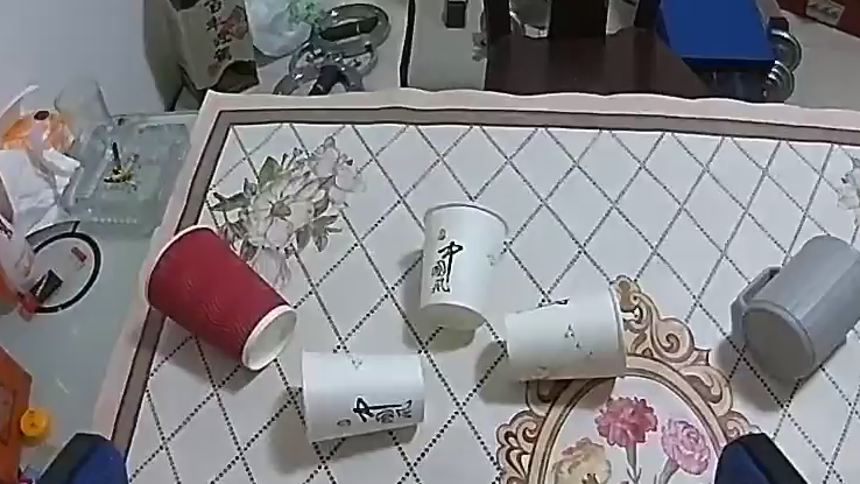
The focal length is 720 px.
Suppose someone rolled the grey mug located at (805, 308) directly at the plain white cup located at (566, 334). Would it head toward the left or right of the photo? left
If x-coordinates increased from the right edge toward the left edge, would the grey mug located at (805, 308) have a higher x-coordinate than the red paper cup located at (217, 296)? no
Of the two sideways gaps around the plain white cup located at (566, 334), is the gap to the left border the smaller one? no
